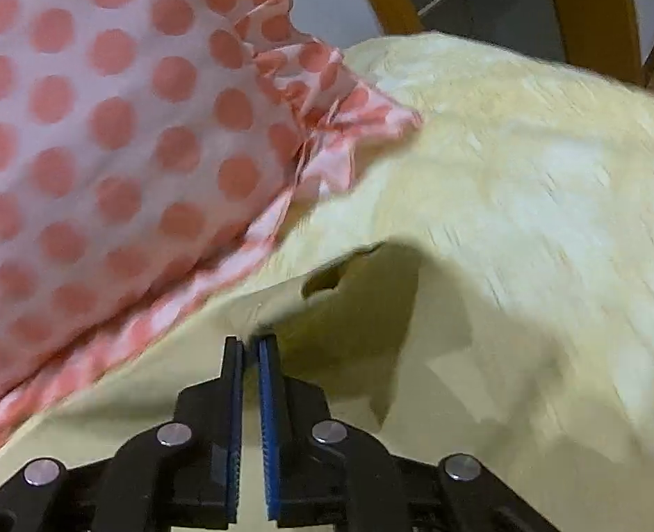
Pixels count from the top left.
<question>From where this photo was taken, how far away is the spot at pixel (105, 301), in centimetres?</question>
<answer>20.7 centimetres</answer>
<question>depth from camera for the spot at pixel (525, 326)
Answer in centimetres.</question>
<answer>15.0 centimetres</answer>
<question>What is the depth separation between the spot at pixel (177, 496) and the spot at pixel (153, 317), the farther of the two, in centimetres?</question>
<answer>15.7 centimetres</answer>
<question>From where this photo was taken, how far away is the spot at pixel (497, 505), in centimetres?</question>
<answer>6.3 centimetres</answer>
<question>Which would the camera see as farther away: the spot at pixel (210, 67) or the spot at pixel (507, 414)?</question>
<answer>The spot at pixel (210, 67)</answer>
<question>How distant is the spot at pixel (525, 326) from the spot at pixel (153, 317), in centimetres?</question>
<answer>18.5 centimetres</answer>
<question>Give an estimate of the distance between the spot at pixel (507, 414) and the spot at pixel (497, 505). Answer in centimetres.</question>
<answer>7.7 centimetres</answer>
